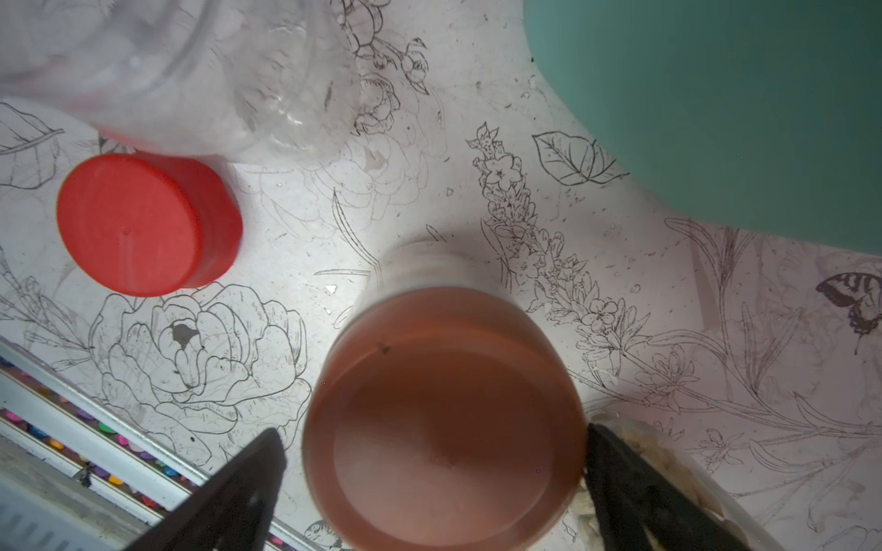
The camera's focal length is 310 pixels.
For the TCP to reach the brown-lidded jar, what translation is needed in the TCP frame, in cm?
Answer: right by 0.2 centimetres, up by 1.6 centimetres and back by 0.4 centimetres
